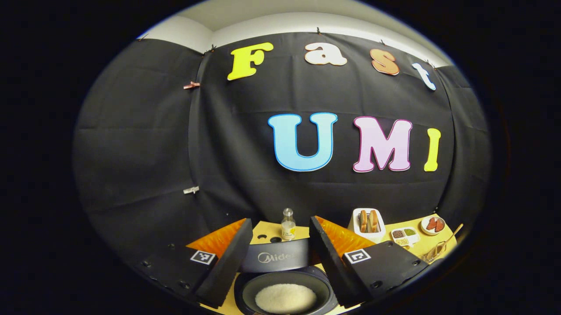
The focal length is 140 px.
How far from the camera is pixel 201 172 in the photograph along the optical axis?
739 mm

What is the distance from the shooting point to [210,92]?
696 millimetres

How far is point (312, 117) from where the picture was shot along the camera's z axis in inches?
24.11

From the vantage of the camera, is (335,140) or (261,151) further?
(261,151)

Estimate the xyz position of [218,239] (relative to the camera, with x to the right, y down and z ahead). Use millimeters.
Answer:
(-55, 80, 97)

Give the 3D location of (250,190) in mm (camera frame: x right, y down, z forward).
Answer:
(-155, 178, 710)

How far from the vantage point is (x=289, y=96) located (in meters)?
0.623

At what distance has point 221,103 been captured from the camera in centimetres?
69.5

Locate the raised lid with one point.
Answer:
(276, 256)

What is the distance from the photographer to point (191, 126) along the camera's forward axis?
27.65 inches

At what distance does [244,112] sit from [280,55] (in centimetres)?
46.3

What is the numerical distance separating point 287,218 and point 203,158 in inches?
23.35

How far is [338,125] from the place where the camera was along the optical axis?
23.23 inches

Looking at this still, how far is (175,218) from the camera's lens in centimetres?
54.4

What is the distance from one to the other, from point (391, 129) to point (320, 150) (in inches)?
16.01

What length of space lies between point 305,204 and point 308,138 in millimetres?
362

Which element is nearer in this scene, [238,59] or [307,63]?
[307,63]

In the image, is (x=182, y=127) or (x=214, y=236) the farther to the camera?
(x=182, y=127)
